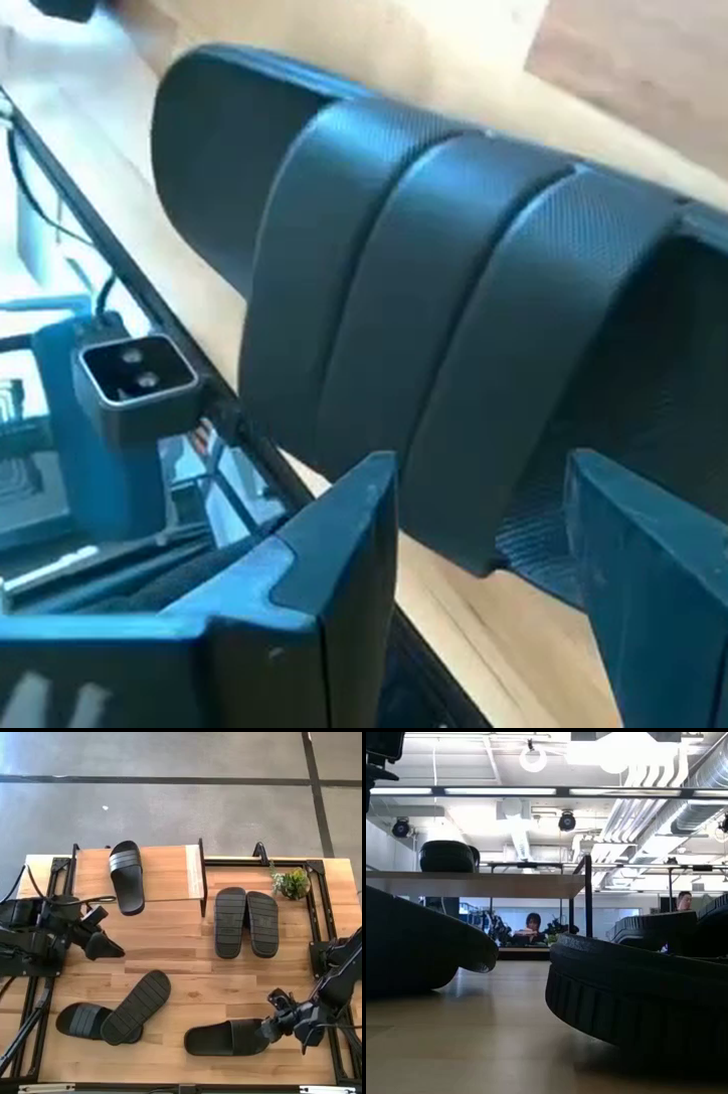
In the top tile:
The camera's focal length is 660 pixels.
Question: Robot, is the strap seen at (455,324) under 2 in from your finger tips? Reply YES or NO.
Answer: YES

